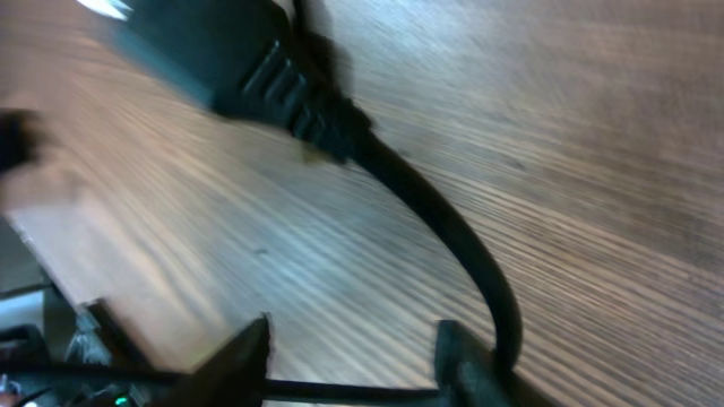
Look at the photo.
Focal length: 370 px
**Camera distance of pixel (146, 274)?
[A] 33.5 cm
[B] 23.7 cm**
A

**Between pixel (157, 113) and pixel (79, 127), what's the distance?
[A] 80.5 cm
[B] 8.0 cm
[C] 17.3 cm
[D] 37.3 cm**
C

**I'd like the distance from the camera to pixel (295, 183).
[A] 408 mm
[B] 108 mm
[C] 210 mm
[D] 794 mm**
C

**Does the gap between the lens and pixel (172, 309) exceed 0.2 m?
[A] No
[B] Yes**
B

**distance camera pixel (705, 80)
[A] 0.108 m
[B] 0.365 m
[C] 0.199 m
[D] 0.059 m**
A

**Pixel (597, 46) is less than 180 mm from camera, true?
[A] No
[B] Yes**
B

